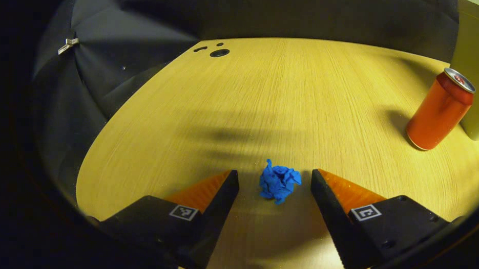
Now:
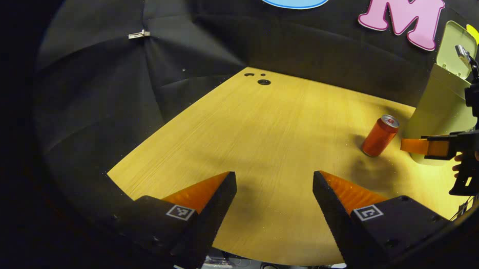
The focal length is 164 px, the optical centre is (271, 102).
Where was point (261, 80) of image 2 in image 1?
[216, 51]
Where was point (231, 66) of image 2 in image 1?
[178, 46]
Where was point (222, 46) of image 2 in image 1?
[159, 24]
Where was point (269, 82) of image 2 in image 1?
[226, 52]
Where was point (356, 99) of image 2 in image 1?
[364, 54]
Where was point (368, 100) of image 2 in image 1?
[380, 53]
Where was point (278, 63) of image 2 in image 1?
[239, 24]
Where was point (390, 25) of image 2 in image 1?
out of view
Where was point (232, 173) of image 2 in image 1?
on the gripper
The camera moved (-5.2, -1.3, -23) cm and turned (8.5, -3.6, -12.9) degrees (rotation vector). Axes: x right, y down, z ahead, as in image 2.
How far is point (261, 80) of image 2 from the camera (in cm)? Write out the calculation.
Match in image 1: (216, 51)
Lens distortion: too large to triangulate
Estimated depth ≈ 68.5 cm
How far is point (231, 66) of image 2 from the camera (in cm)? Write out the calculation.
Match in image 1: (178, 46)
Lens distortion: too large to triangulate
Estimated depth ≈ 72.8 cm
